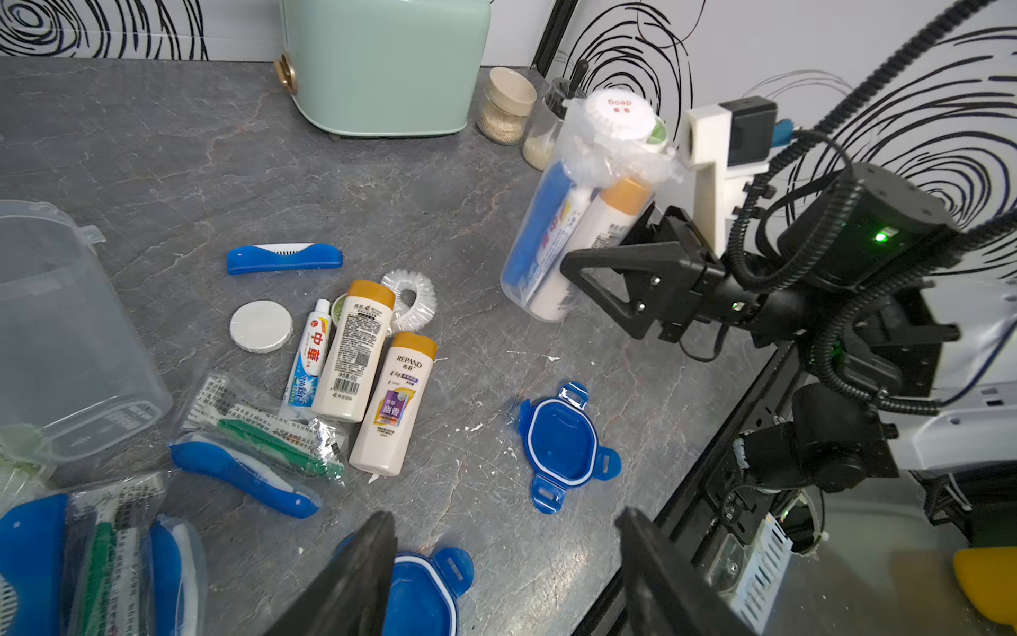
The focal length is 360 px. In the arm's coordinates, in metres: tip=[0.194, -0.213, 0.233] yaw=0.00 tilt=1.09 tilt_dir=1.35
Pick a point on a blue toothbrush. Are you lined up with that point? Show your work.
Blue toothbrush: at (242, 475)
Where the gripper would land if lowered straight down: (392, 553)
Error right in the picture: about -0.112 m
Error up in the picture: about 0.043 m
Picture right, in the arm's axes = (cos(yaw), sin(yaw)) = (cos(0.00), sin(0.00)) = (1.000, 0.000)
Picture up, in the arm's axes = (-sin(yaw), cos(yaw)) = (0.000, 1.000)
Move = error right * picture right + error up * picture up = -0.112 * (1.000, 0.000) + 0.043 * (0.000, 1.000) = (-0.112, 0.043) m
New position = tip + move = (0.194, -0.213) + (-0.112, 0.043) = (0.082, -0.170) m
Distance to move = sqrt((-0.112)^2 + 0.043^2) = 0.120 m
Lined up (within 0.02 m)? 0.120 >= 0.02, so no
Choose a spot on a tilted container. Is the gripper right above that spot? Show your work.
Tilted container: at (536, 247)
Where the gripper would land if lowered straight down: (392, 553)
Error right in the picture: about 0.055 m
Error up in the picture: about 0.177 m
Picture right, in the arm's axes = (cos(yaw), sin(yaw)) = (cos(0.00), sin(0.00)) = (1.000, 0.000)
Picture up, in the arm's axes = (-sin(yaw), cos(yaw)) = (0.000, 1.000)
Move = error right * picture right + error up * picture up = 0.055 * (1.000, 0.000) + 0.177 * (0.000, 1.000) = (0.055, 0.177) m
New position = tip + move = (0.194, -0.213) + (0.055, 0.177) = (0.249, -0.036) m
Distance to move = sqrt(0.055^2 + 0.177^2) = 0.185 m
Lined up (within 0.02 m)? 0.185 >= 0.02, so no
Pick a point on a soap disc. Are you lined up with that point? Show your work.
Soap disc: at (623, 112)
Where the gripper would land if lowered straight down: (392, 553)
Error right in the picture: about 0.074 m
Error up in the picture: about 0.212 m
Picture right, in the arm's axes = (cos(yaw), sin(yaw)) = (cos(0.00), sin(0.00)) = (1.000, 0.000)
Picture up, in the arm's axes = (-sin(yaw), cos(yaw)) = (0.000, 1.000)
Move = error right * picture right + error up * picture up = 0.074 * (1.000, 0.000) + 0.212 * (0.000, 1.000) = (0.074, 0.212) m
New position = tip + move = (0.194, -0.213) + (0.074, 0.212) = (0.268, -0.001) m
Distance to move = sqrt(0.074^2 + 0.212^2) = 0.225 m
Lined up (within 0.02 m)? 0.225 >= 0.02, so no
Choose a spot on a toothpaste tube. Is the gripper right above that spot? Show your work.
Toothpaste tube: at (311, 359)
Where the gripper would land if lowered straight down: (392, 553)
Error right in the picture: about -0.091 m
Error up in the picture: about 0.133 m
Picture right, in the arm's axes = (cos(yaw), sin(yaw)) = (cos(0.00), sin(0.00)) = (1.000, 0.000)
Picture up, in the arm's axes = (-sin(yaw), cos(yaw)) = (0.000, 1.000)
Move = error right * picture right + error up * picture up = -0.091 * (1.000, 0.000) + 0.133 * (0.000, 1.000) = (-0.091, 0.133) m
New position = tip + move = (0.194, -0.213) + (-0.091, 0.133) = (0.103, -0.080) m
Distance to move = sqrt((-0.091)^2 + 0.133^2) = 0.161 m
Lined up (within 0.02 m)? 0.161 >= 0.02, so no
